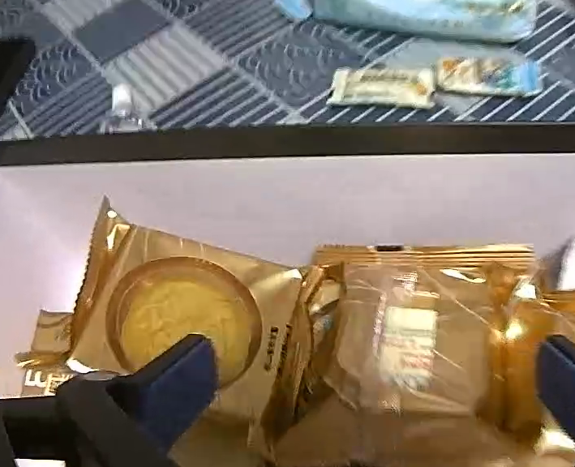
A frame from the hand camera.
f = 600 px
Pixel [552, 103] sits three hundred fifty-four millimetres from the camera.
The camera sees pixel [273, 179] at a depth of two hundred thirty-eight millimetres.
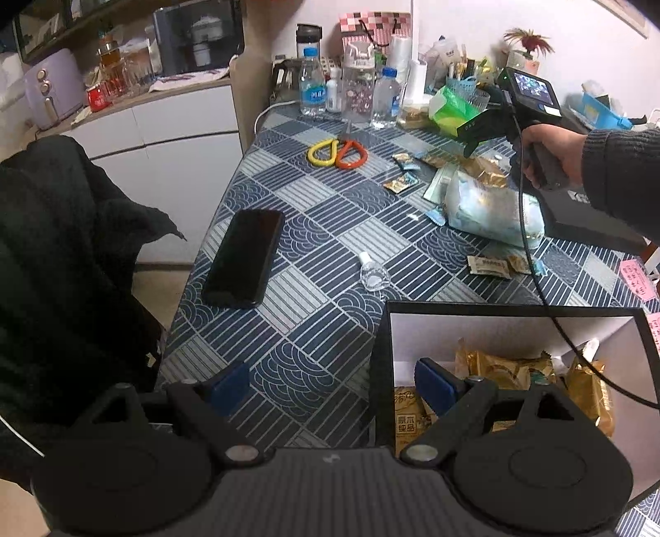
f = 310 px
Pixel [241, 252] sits three hundred ninety millimetres from the camera.
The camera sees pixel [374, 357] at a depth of two hundred seventy-three millimetres.
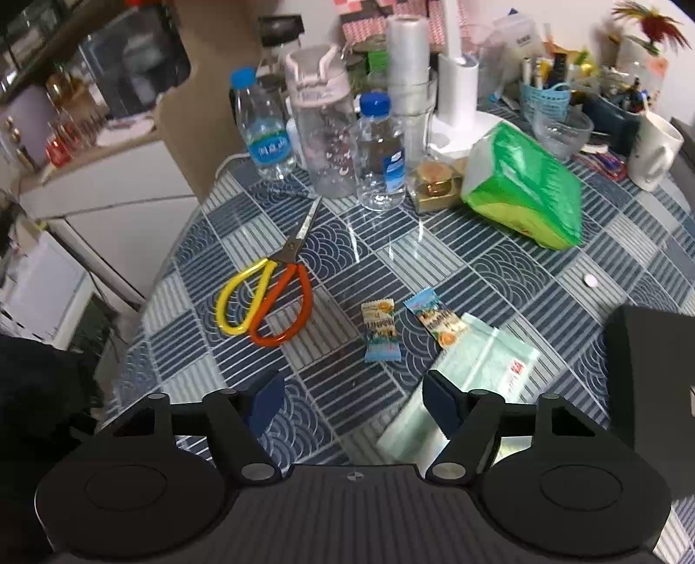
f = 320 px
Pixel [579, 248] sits three hundred twenty-eight millimetres from the camera.
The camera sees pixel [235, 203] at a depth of four hundred forty-four millimetres.
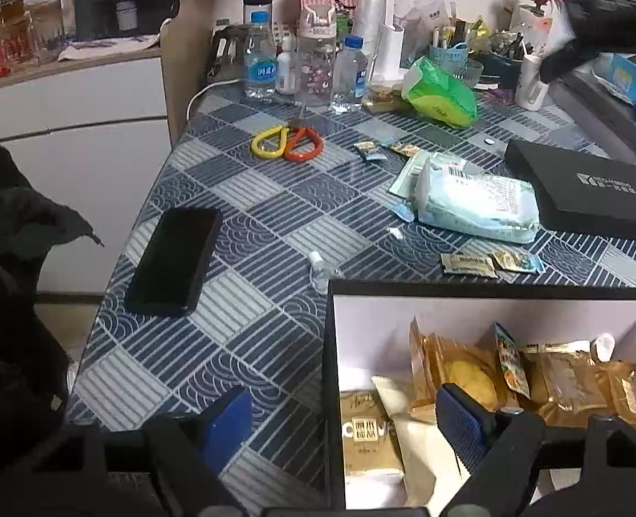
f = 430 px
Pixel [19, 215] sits four hundred twenty-eight millimetres from the camera.
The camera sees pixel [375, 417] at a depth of two hundred ninety-eight millimetres.
